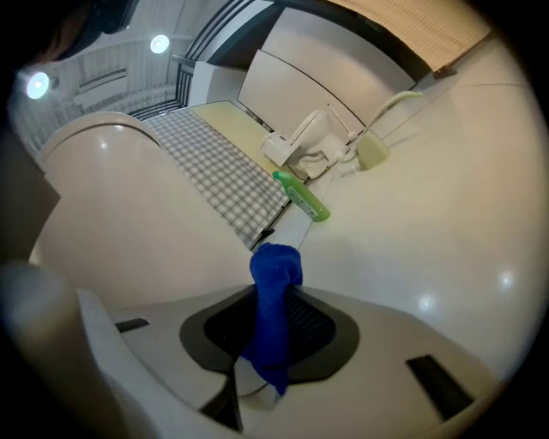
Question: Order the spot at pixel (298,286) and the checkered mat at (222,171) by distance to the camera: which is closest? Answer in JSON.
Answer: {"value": "spot at pixel (298,286)"}

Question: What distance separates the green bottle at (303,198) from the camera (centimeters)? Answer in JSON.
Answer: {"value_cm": 40.0}

